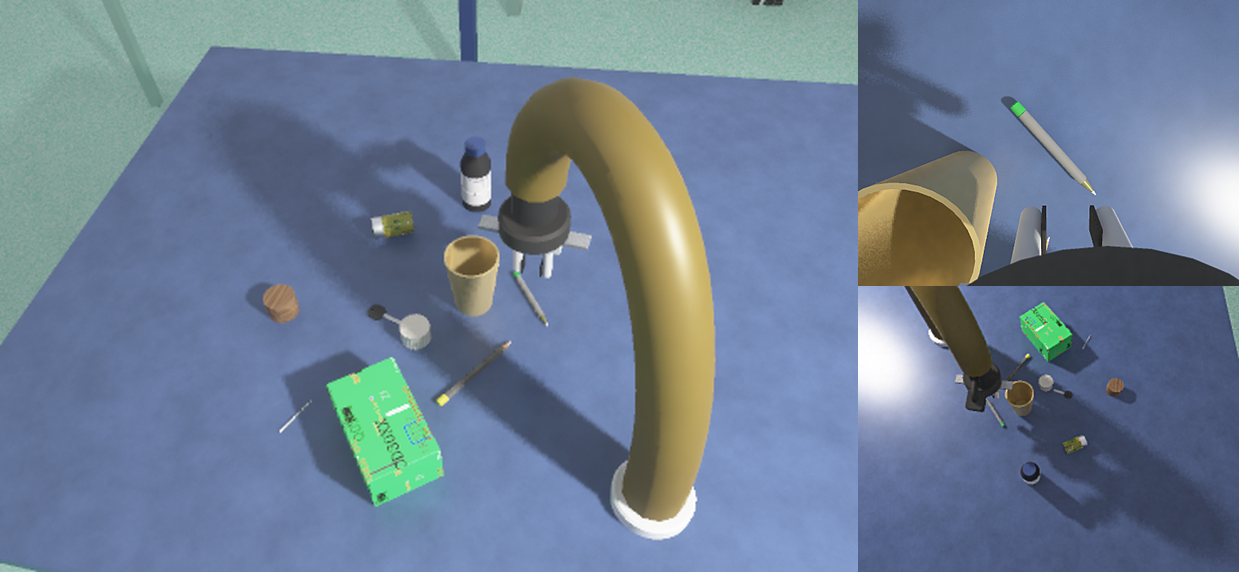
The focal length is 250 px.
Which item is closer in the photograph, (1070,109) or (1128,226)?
(1070,109)

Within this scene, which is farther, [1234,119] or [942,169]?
[1234,119]

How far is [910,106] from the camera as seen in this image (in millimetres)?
197

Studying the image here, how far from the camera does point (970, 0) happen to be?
0.591ft

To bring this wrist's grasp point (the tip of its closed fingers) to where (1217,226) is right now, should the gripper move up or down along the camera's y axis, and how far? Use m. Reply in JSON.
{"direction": "down", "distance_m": 0.036}

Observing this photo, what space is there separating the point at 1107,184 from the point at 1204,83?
0.364ft

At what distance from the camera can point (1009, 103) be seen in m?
0.197

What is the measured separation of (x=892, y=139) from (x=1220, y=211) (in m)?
0.287

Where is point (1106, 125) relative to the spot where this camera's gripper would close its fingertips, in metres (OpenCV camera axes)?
(0.037, -0.053, 0.072)

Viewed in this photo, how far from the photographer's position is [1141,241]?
0.741 feet

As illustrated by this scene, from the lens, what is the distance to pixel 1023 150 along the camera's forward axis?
0.675 feet

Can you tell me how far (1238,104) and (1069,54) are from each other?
0.141 metres

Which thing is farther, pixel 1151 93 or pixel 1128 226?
pixel 1128 226

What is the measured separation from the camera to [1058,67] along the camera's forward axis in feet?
0.628

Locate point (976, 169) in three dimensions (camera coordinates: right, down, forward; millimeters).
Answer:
(-49, 18, 169)

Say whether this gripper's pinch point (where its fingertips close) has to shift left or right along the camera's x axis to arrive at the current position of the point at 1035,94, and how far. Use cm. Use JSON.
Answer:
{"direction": "left", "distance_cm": 2.0}

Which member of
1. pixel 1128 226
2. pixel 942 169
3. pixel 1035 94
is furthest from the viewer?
pixel 1128 226

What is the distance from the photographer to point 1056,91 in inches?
7.69

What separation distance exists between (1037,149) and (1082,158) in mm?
39

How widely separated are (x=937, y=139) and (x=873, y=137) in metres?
0.052

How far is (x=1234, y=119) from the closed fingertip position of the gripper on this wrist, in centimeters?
16.9

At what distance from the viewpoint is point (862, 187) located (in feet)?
0.694

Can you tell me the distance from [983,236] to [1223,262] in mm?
233

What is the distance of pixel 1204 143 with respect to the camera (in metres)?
0.206

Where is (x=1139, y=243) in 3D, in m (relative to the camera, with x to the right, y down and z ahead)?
(0.082, 0.091, 0.226)

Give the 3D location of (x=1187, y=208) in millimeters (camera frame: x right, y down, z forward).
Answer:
(123, 58, 219)

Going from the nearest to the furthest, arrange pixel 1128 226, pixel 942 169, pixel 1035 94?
pixel 942 169 < pixel 1035 94 < pixel 1128 226
